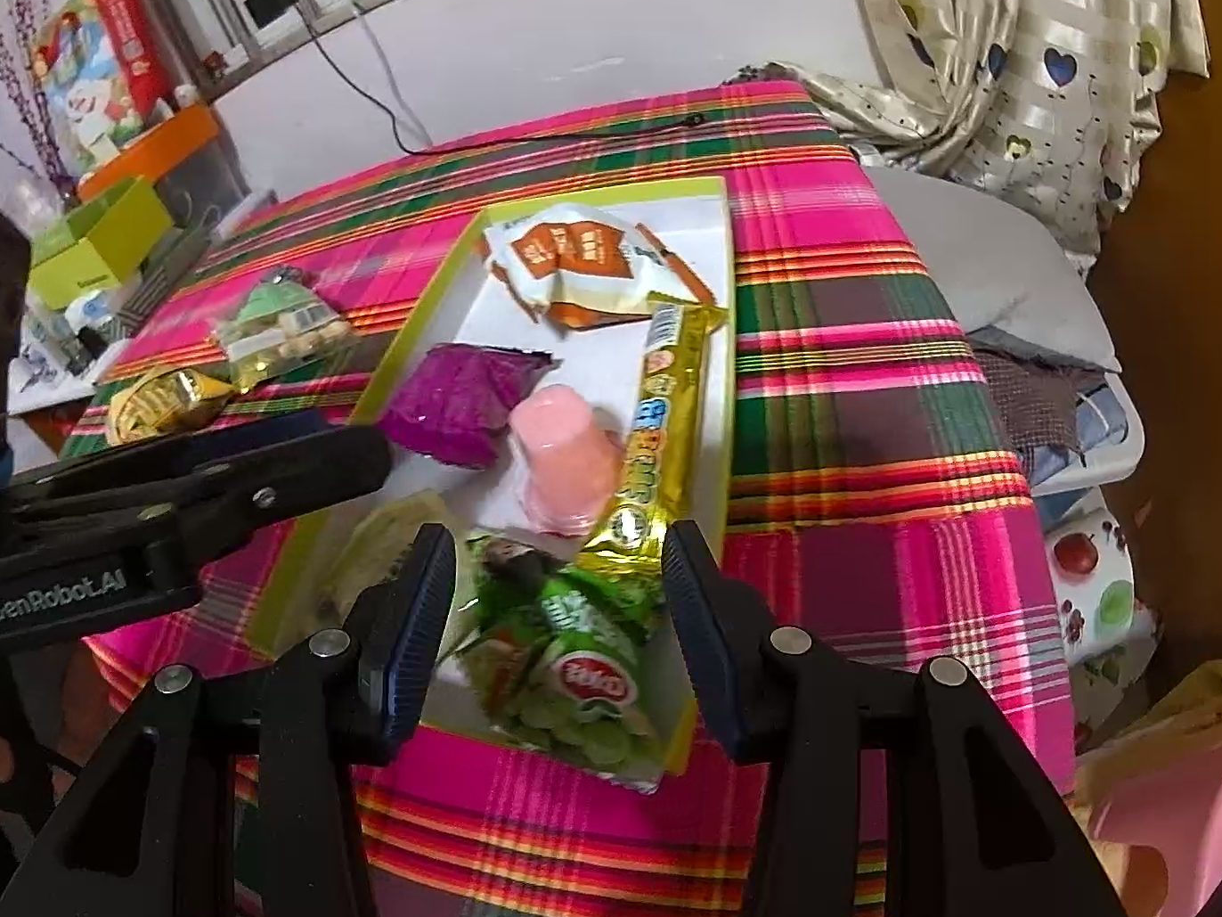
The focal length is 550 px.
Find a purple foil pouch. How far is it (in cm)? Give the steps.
Pixel: (449, 409)
Endpoints: (428, 456), (491, 347)
Size in pixels = sqrt((491 - 428)^2 + (456 - 347)^2) = 126 px
True size ≈ 5.3 cm
Depth = focal length * true size / size in pixels = 550 * 5.3 / 126 = 23.1 cm
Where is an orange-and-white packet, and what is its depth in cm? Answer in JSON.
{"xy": [573, 264], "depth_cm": 23.7}
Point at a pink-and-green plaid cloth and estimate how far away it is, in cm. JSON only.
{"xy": [884, 526], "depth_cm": 15.6}
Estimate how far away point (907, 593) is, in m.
0.138
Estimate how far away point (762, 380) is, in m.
0.215
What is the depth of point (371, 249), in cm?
43.3
